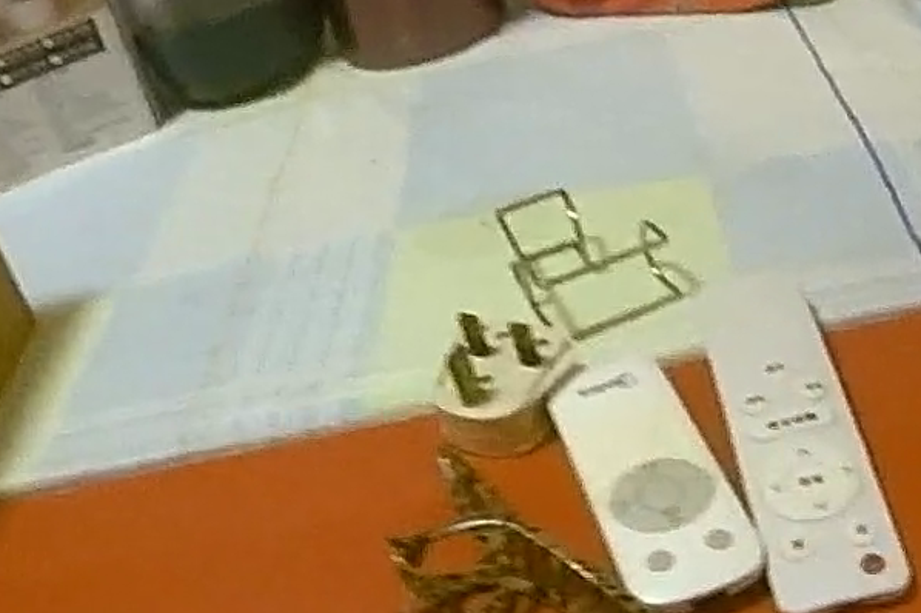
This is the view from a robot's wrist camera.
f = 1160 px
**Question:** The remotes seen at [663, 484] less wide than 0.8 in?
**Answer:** No

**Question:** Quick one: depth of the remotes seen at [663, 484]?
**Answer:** 14.0 in

